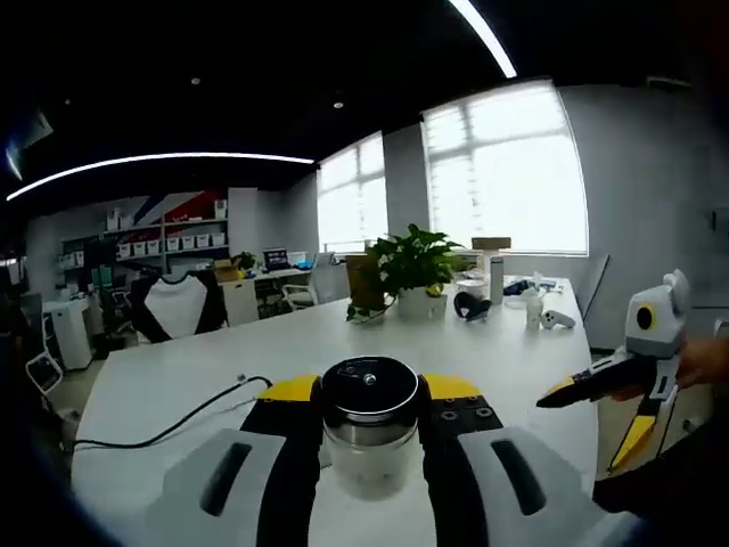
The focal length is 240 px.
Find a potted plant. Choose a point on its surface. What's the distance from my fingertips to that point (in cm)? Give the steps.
Where the fingertips would meet: at (366, 363), depth ≈ 12.4 cm
Potted plant: at (414, 267), depth ≈ 89.2 cm
Forward = object depth - fingertip depth = 89.2 - 12.4 = 76.8 cm
Right of the fingertips ≈ 16.2 cm
Down from the fingertips ≈ -6.5 cm
Distance = √(forward² + right² + down²) = √(76.8² + 16.2² + (-6.5)²) = 78.8 cm
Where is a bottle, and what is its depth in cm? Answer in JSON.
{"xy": [497, 261], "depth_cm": 97.2}
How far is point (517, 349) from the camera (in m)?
0.552
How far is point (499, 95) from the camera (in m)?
1.723
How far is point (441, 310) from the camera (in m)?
0.890
